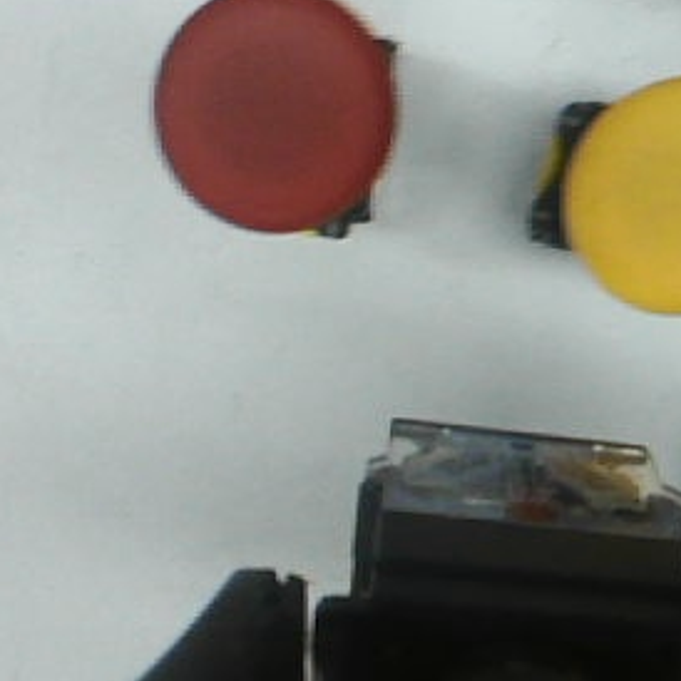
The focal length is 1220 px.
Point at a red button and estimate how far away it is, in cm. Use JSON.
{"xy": [274, 88], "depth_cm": 19.1}
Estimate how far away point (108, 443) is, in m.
0.28
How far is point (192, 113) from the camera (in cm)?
19.1
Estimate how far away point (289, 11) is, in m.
0.19
